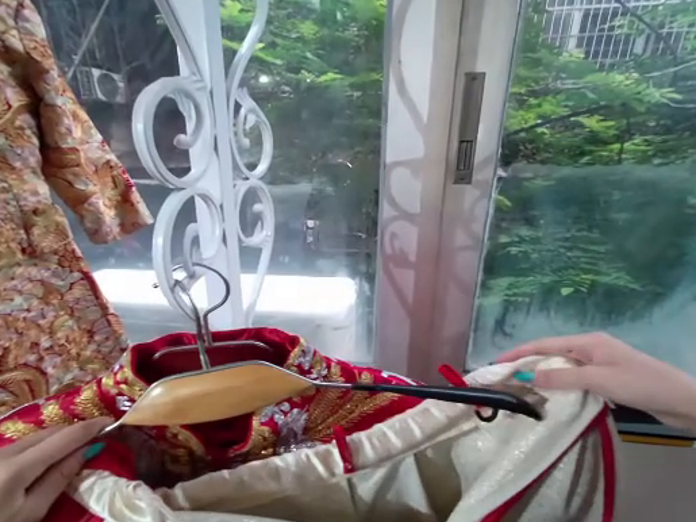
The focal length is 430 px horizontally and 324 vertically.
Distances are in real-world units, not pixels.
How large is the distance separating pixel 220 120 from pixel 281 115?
334.9 cm

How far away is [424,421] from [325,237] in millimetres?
421

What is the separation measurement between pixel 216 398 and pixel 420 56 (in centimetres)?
56.2

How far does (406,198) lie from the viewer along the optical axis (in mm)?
630

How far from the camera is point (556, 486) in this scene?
330 millimetres

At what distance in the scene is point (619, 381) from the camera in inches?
11.49

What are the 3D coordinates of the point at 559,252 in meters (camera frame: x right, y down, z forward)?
(1.157, -0.061, 2.468)

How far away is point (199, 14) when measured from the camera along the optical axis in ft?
0.970

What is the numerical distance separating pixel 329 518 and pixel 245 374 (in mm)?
177

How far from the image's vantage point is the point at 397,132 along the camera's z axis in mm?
596

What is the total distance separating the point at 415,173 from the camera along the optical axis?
24.10 inches

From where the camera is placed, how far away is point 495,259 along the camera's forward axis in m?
2.453

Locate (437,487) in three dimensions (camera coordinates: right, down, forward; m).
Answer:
(0.078, 0.267, 0.392)

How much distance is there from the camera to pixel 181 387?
0.283m

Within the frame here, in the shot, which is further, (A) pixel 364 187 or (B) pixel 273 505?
(A) pixel 364 187

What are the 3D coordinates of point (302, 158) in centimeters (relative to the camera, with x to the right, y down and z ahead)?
(-47.3, -135.8, 429.6)

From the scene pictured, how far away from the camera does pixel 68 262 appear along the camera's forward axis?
0.563 meters

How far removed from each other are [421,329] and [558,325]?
220 millimetres

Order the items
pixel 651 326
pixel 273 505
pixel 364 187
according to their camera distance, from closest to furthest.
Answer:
pixel 273 505 < pixel 364 187 < pixel 651 326

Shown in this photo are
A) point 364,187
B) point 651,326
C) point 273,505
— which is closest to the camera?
point 273,505

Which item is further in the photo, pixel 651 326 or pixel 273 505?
pixel 651 326

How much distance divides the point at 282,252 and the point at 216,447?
0.438 meters

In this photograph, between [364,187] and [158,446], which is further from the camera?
[364,187]
